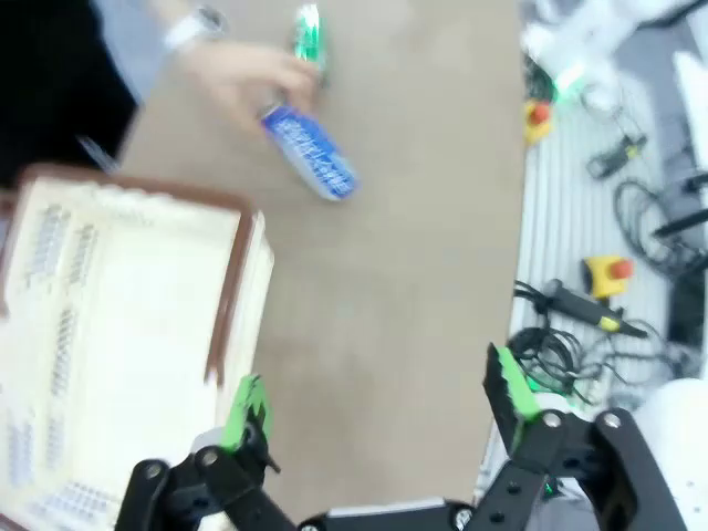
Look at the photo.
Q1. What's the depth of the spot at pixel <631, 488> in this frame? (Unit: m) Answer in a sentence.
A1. The camera's distance to the spot at pixel <631, 488> comes out to 0.065 m.

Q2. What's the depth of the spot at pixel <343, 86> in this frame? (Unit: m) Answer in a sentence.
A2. The camera's distance to the spot at pixel <343, 86> comes out to 0.562 m.

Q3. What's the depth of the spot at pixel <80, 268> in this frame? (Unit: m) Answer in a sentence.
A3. The camera's distance to the spot at pixel <80, 268> comes out to 0.429 m.

